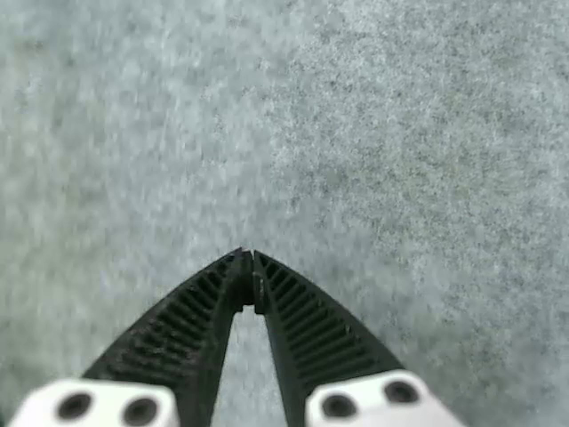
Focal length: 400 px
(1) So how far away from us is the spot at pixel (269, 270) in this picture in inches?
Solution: 4.9
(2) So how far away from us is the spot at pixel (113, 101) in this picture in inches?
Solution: 5.7
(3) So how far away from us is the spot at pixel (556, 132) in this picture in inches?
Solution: 6.2
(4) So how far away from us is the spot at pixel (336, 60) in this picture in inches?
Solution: 5.9
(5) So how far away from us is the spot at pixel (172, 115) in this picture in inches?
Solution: 5.8
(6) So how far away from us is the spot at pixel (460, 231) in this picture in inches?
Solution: 6.2
